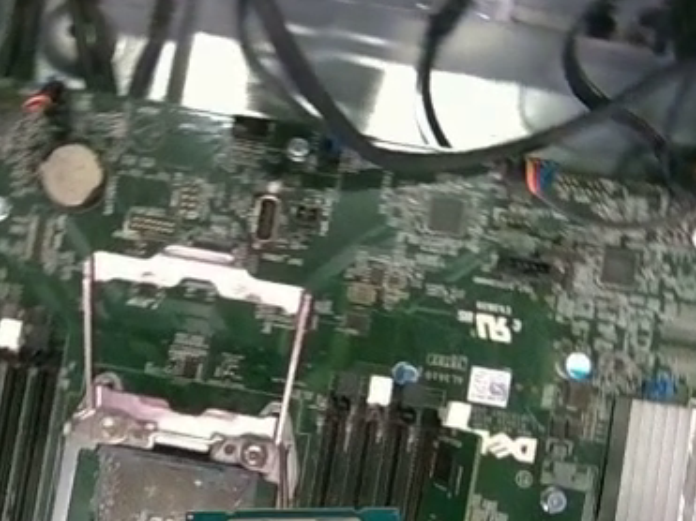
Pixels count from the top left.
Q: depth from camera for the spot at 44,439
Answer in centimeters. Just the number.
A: 22.6
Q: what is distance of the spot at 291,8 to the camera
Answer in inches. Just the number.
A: 10.6
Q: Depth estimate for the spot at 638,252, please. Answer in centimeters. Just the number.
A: 25.8
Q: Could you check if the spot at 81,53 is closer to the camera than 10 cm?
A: No
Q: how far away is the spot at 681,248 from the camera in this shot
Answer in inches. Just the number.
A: 10.2
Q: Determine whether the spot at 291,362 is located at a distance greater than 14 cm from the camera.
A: Yes
